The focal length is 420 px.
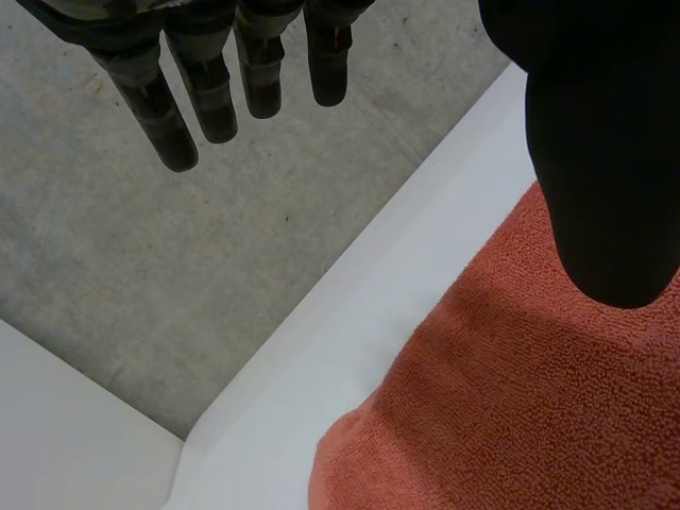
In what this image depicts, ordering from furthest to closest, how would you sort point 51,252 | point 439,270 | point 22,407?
point 51,252
point 22,407
point 439,270

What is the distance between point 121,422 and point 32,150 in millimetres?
384

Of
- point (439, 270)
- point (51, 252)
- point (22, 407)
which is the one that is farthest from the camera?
point (51, 252)

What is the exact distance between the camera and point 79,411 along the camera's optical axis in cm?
52.6

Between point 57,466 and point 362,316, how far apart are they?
1.213ft

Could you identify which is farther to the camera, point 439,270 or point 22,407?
point 22,407

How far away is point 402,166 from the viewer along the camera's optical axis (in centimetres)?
65.9

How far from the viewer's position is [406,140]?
0.66m

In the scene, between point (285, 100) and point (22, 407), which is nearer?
point (22, 407)

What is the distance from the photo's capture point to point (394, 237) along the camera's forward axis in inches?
19.63

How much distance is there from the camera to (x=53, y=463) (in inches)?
17.52

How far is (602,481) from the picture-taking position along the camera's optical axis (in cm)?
13.7

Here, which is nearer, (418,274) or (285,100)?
(418,274)

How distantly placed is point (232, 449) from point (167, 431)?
23.5cm

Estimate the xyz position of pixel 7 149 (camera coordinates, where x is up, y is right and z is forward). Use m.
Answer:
(0.144, -0.437, 0.543)

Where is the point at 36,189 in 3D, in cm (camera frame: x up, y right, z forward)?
(9.3, -40.9, 55.6)

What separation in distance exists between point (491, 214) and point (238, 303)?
418 mm

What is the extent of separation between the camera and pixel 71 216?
569mm

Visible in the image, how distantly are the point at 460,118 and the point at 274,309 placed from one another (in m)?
0.42

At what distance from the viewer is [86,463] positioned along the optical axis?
0.47m

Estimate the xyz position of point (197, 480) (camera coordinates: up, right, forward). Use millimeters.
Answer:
(-246, -159, 458)

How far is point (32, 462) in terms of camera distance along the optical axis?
1.412 ft

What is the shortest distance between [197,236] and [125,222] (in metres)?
0.10
